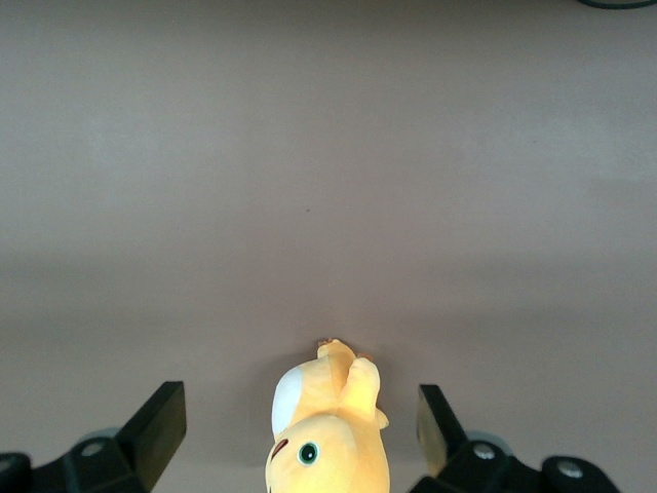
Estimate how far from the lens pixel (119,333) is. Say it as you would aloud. Five hundred fifty-three millimetres.
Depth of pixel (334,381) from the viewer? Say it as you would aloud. Four hundred seventy-seven millimetres.
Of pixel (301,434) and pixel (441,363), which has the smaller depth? Pixel (301,434).
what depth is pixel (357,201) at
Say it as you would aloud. Five hundred twenty-four millimetres.
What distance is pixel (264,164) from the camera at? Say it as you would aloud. Five hundred twenty millimetres.
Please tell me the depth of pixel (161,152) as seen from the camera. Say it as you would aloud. Five hundred twenty-one millimetres.
